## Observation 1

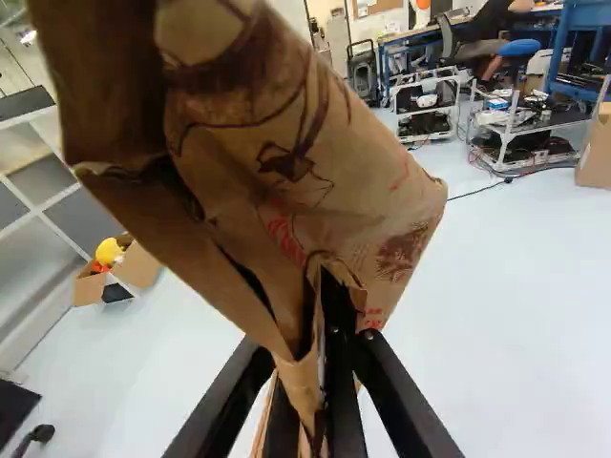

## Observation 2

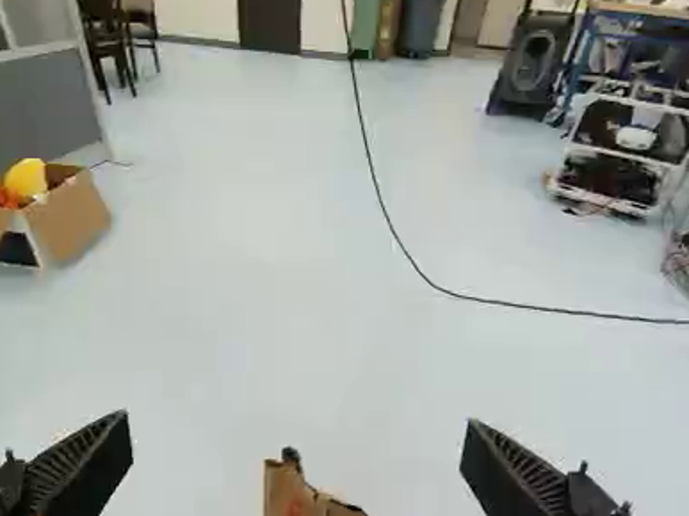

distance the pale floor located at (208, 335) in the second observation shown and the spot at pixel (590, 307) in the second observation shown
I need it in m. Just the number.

1.49

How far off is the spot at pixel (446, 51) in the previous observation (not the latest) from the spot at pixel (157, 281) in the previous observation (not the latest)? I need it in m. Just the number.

4.10

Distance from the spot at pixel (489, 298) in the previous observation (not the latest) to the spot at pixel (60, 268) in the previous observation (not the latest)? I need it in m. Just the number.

2.64

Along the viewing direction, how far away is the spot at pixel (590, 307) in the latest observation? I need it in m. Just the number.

1.80

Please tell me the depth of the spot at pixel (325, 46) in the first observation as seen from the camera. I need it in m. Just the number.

6.02

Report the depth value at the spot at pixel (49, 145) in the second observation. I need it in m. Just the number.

2.22

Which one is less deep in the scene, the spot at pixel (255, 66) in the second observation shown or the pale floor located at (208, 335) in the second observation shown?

pale floor located at (208, 335) in the second observation shown

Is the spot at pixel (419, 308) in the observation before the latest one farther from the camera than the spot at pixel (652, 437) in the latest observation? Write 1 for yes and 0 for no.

0

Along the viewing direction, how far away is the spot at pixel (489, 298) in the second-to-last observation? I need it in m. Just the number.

0.98

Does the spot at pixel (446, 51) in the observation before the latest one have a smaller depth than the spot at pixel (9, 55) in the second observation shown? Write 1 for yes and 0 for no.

0

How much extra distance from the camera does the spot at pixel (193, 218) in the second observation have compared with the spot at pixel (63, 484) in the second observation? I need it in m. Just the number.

2.02

